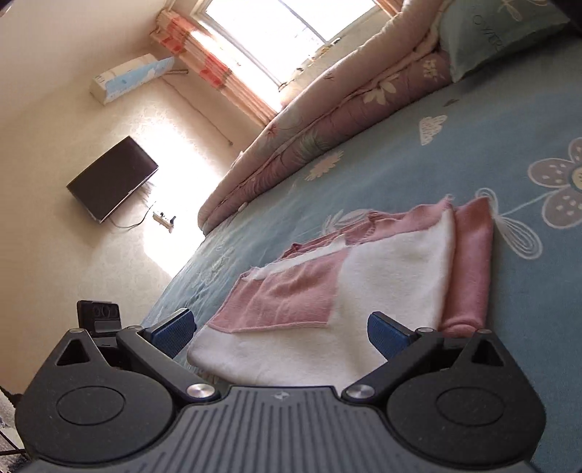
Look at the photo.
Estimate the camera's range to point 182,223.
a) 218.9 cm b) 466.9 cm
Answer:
a
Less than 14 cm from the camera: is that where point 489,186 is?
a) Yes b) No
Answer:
b
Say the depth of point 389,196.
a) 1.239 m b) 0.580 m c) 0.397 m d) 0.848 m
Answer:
c
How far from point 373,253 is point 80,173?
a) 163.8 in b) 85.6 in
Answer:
b
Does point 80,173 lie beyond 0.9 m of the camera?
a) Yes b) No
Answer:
a
